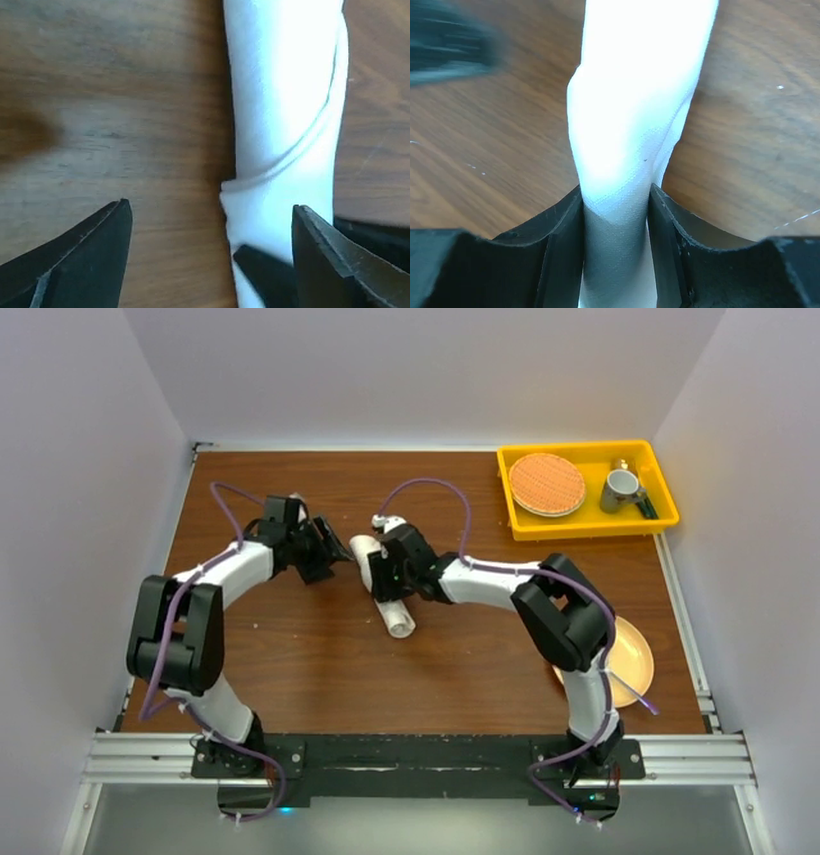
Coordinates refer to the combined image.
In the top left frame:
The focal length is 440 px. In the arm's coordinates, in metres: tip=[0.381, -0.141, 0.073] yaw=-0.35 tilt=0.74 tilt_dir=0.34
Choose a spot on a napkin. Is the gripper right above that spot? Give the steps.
Napkin: pixel (285, 125)
Spot straight below the gripper: (140, 156)
Error right in the image: about 0.055 m
Error up in the image: about 0.012 m
Image right, in the arm's axes = (cos(yaw), sin(yaw)) = (cos(-0.35), sin(-0.35)) = (0.939, -0.343)
Image up, in the arm's axes = (-sin(yaw), cos(yaw)) = (0.343, 0.939)
Move = error right * image right + error up * image up = 0.055 * (0.939, -0.343) + 0.012 * (0.343, 0.939) = (0.056, -0.008) m
Goal = tip + move = (0.381, -0.141) + (0.056, -0.008) = (0.437, -0.149) m
Length of the move = sqrt(0.056^2 + (-0.008)^2) = 0.057 m
Lined up (within 0.02 m)? 0.057 >= 0.02, so no
